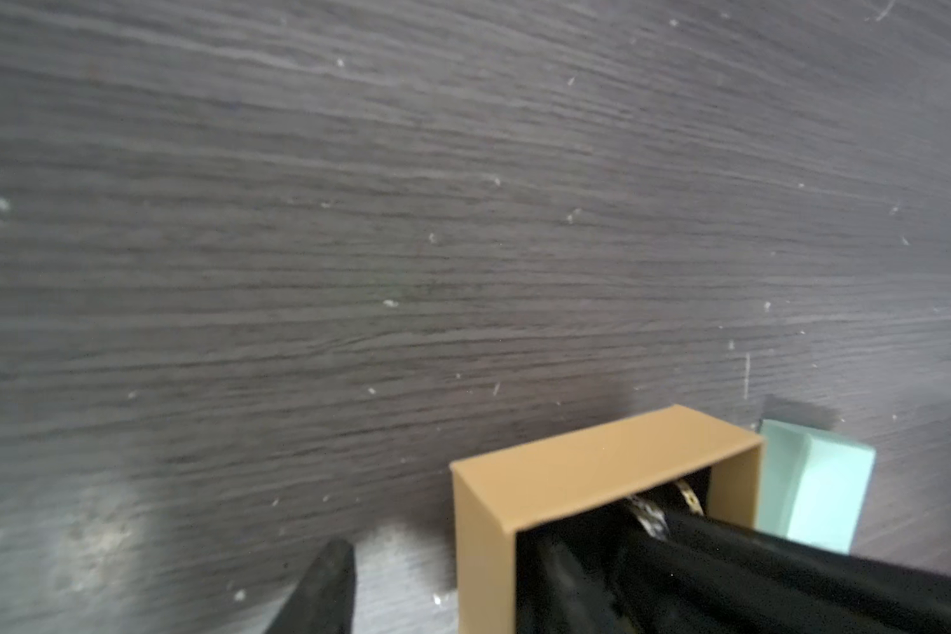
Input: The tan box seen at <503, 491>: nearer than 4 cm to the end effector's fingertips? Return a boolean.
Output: True
